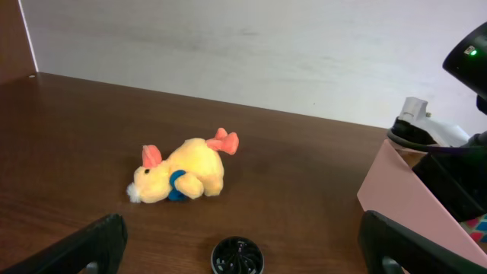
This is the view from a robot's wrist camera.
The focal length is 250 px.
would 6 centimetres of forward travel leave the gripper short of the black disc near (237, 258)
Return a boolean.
True
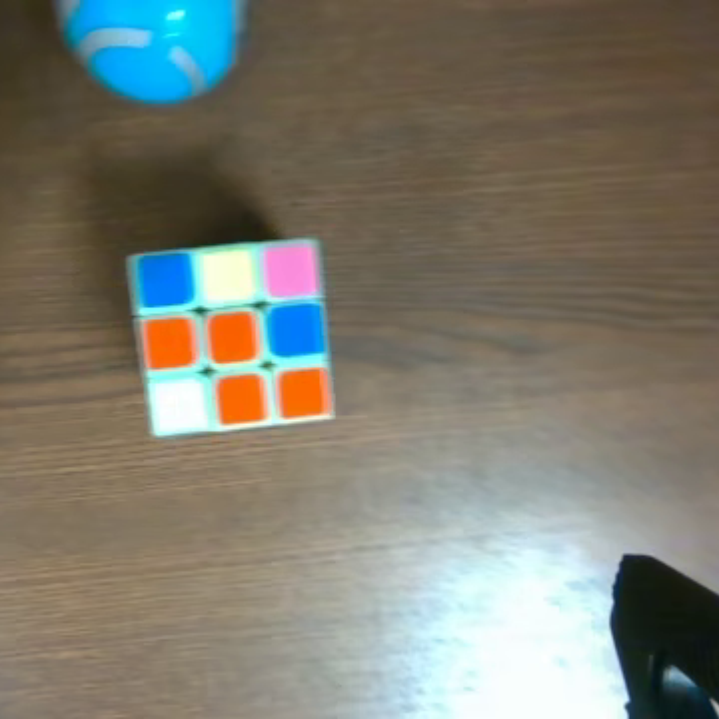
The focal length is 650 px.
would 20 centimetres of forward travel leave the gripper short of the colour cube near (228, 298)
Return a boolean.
False
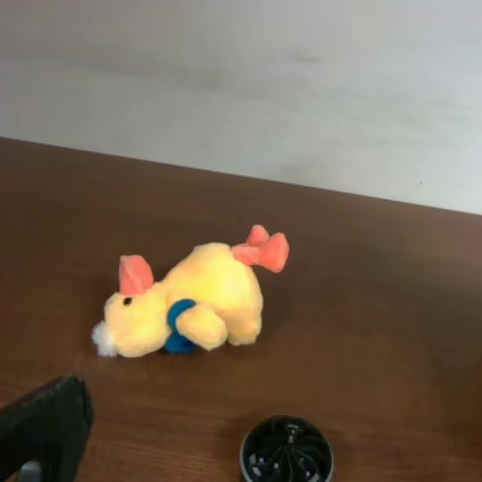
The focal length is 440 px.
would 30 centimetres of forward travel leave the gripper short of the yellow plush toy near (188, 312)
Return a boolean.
False
